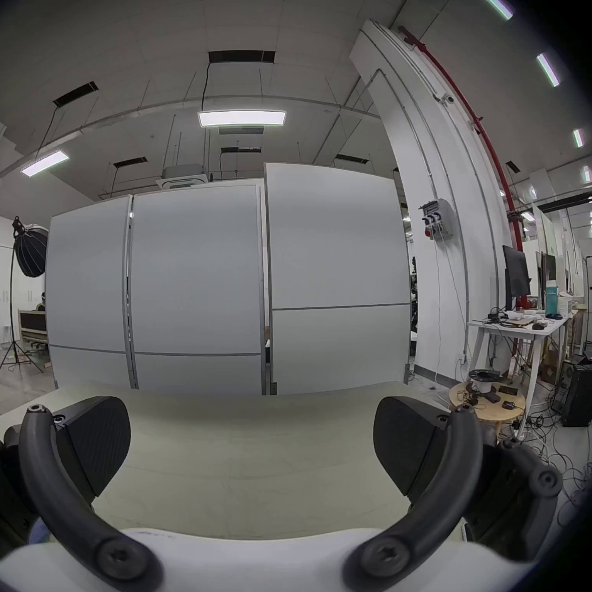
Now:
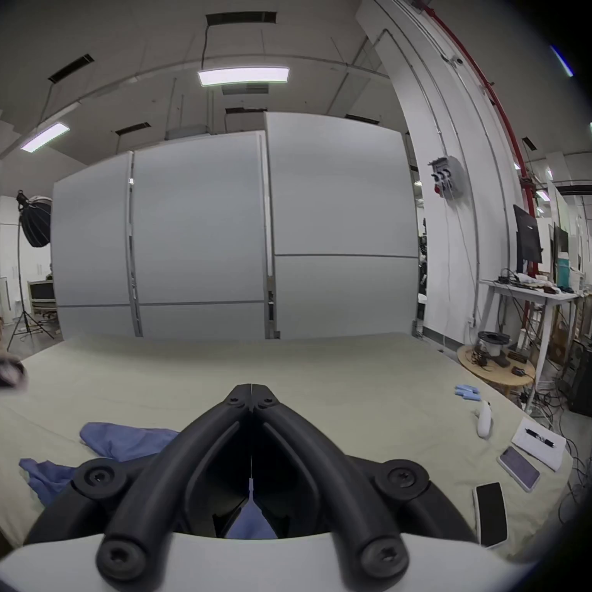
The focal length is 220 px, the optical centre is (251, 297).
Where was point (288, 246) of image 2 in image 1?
[285, 299]
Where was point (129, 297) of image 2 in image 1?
[125, 344]
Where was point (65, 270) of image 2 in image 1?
[59, 309]
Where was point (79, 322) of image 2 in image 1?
[73, 365]
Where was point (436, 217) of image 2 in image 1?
[426, 260]
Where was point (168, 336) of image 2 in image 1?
[164, 385]
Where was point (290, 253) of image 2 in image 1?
[288, 307]
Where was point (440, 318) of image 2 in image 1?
[432, 356]
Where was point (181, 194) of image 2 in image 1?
[180, 244]
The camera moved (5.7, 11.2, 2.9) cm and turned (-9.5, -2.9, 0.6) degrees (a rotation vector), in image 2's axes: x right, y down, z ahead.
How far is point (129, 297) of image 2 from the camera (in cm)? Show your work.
In image 1: (125, 344)
Lens distortion: too large to triangulate
Depth ≈ 147.3 cm
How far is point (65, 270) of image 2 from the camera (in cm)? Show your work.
In image 1: (59, 309)
Lens distortion: too large to triangulate
Depth ≈ 137.9 cm
